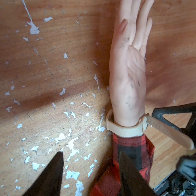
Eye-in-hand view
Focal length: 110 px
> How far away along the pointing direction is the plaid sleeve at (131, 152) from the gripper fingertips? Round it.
Approx. 2 inches
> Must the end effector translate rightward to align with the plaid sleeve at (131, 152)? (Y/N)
Y
